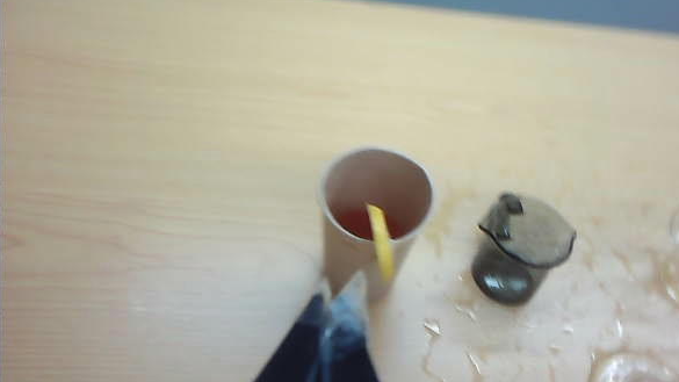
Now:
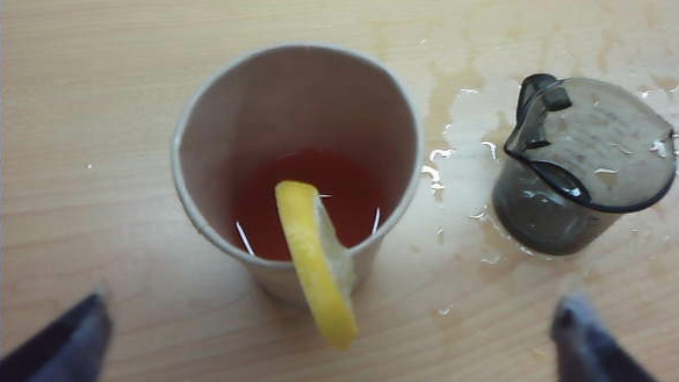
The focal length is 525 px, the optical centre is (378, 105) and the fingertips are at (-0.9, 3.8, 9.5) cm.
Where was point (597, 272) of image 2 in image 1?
[529, 320]
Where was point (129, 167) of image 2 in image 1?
[260, 205]
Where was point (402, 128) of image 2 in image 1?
[424, 198]
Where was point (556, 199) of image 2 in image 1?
[505, 259]
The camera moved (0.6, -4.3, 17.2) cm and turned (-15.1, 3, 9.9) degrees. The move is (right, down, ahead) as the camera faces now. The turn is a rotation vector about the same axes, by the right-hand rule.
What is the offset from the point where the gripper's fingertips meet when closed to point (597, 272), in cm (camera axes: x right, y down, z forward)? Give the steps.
Match in image 1: (529, 320)
Lens distortion: small
Corrected for the turn = (529, 320) rotated by (15.1, -3, -9.9) degrees = (512, 146)
Shift in y = 146 - 272 = -126 px
Pixels from centre = 146 - 105 = 41 px
Depth = (focal length × move down - pixels from centre × move ahead) / shift = (525 × (-4.3) - 41 × 17.2) / (-126) = (-2257.5 - 705.2) / (-126) = -2962.7 / (-126) = 23.5 cm
Right of the camera = (x - centre x) × depth / focal length = (597 - 378) × 23.5 / 525 = 9.8 cm
Down from the camera = (y - centre y) × depth / focal length = (272 - 105) × 23.5 / 525 = 7.5 cm
From the fingertips = (right, down, depth) - fingertips = (9.8, 7.5, 23.5) - (-0.9, 3.8, 9.5) = (10.7, 3.7, 14.0) cm
Would the fingertips close on that exact spot? no
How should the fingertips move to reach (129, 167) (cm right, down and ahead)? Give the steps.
Match in image 1: (260, 205)
Lens distortion: small
Corrected for the turn = (260, 205) rotated by (15.1, -3, -9.9) degrees = (240, 87)
Shift in x = 240 - 129 = 111 px
Pixels from centre = 240 - 378 = -138 px
Depth = (focal length × move right - pixels from centre × move ahead) / shift = (525 × 0.6 - (-138) × 17.2) / 111 = (315 - (-2373.6)) / 111 = 2688.6 / 111 = 24.2 cm
Right of the camera = (x - centre x) × depth / focal length = (129 - 378) × 24.2 / 525 = -11.5 cm
Down from the camera = (y - centre y) × depth / focal length = (167 - 105) × 24.2 / 525 = 2.9 cm
From the fingertips = (right, down, depth) - fingertips = (-11.5, 2.9, 24.2) - (-0.9, 3.8, 9.5) = (-10.6, -0.9, 14.7) cm
Would the fingertips close on that exact spot? no
